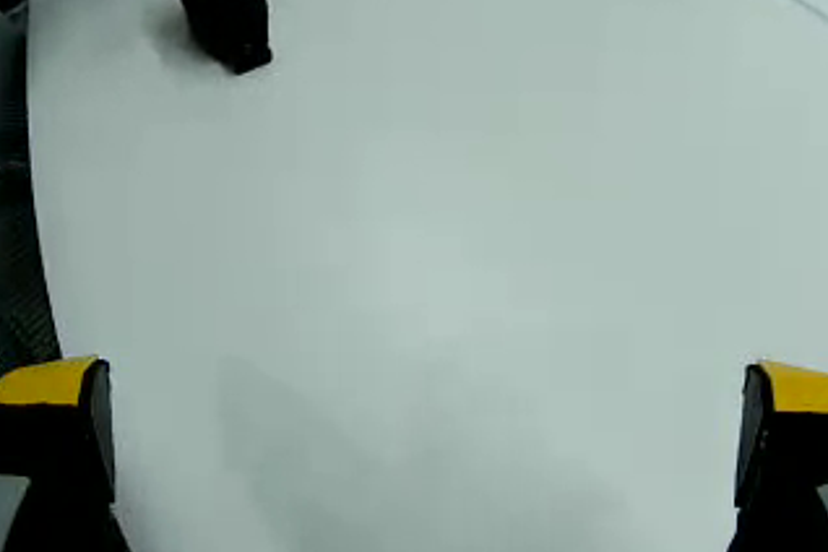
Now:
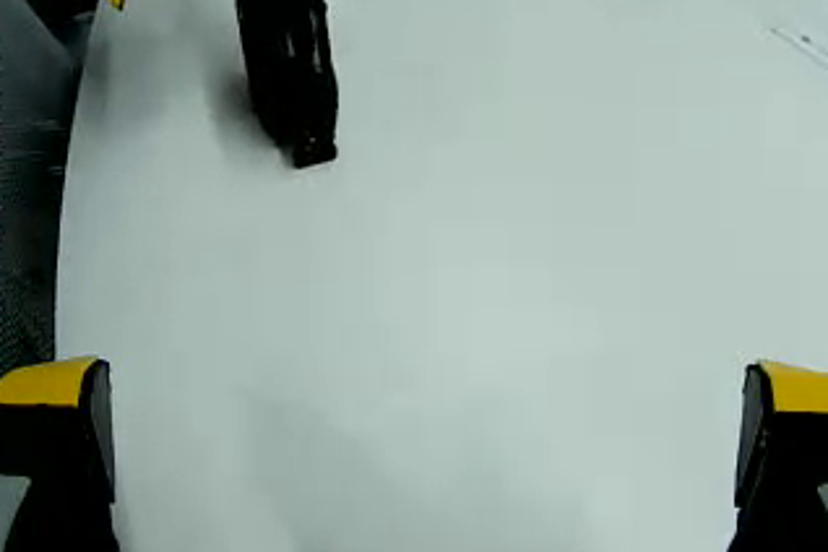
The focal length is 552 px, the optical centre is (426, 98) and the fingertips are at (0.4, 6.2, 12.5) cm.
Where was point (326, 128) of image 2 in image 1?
[260, 37]
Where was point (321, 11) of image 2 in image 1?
out of view
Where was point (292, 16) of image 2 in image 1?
out of view
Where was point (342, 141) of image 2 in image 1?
[276, 49]
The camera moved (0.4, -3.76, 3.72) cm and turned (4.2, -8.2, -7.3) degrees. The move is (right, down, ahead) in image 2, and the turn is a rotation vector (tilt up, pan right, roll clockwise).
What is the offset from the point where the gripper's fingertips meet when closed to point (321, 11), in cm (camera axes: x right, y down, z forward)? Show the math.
Same point in image 1: out of view, so can't triangulate
Depth by eye ≈ 28.7 cm
Right of the camera ≈ -5.6 cm
Down from the camera ≈ -4.6 cm
From the fingertips = (right, down, depth) - fingertips = (-5.6, -4.6, 28.7) - (0.4, 6.2, 12.5) = (-6.0, -10.8, 16.2) cm
Between the fingers? no
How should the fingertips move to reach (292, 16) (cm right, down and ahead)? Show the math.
Same point in image 1: out of view, so can't triangulate
Depth by eye ≈ 27.3 cm
Right of the camera ≈ -6.8 cm
Down from the camera ≈ -4.1 cm
From the fingertips = (right, down, depth) - fingertips = (-6.8, -4.1, 27.3) - (0.4, 6.2, 12.5) = (-7.2, -10.3, 14.8) cm
Between the fingers? no
